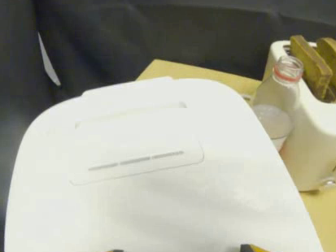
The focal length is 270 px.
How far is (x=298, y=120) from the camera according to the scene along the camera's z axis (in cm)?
31.8

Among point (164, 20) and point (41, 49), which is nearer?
point (164, 20)

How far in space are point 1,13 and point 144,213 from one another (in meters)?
0.626

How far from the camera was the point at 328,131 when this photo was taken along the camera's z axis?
0.273m

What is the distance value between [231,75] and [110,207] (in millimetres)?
435

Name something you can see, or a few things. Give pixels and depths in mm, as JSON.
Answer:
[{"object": "white rice cooker", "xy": [146, 174], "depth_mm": 191}, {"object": "small bottle", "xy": [283, 80], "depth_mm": 301}, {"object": "white toaster", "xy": [329, 131], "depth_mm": 272}]

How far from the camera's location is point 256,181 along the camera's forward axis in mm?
176

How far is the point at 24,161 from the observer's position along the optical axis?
0.693 feet

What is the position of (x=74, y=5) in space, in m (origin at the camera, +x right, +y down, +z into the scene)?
(-0.203, -0.298, 0.481)

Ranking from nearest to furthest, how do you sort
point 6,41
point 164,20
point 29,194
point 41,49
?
point 29,194 < point 164,20 < point 6,41 < point 41,49

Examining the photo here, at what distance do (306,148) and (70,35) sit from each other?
21.78 inches

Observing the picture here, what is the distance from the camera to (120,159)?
0.667 feet

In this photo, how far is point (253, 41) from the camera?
447mm

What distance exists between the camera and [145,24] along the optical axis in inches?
19.07

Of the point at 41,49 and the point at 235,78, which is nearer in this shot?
the point at 235,78

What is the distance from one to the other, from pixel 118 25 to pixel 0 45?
309 mm

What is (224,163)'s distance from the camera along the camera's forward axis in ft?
0.624

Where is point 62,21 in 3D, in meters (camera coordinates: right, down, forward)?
(-0.242, -0.276, 0.522)
